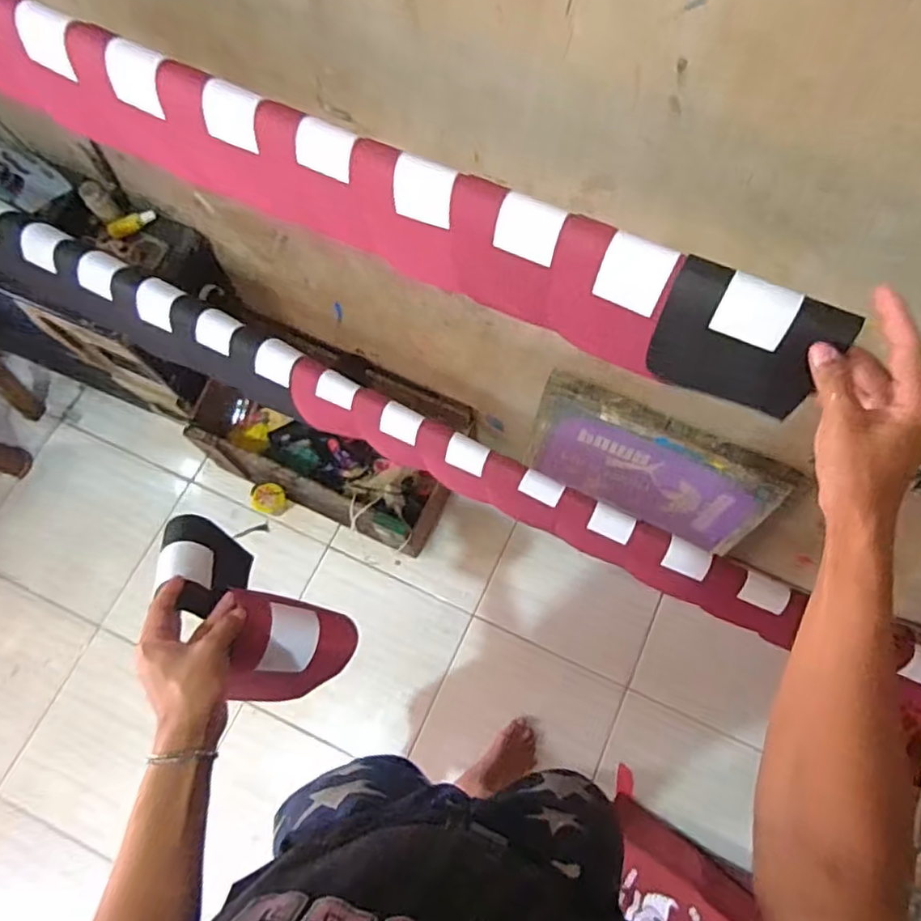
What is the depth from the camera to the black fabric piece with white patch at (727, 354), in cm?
47.3
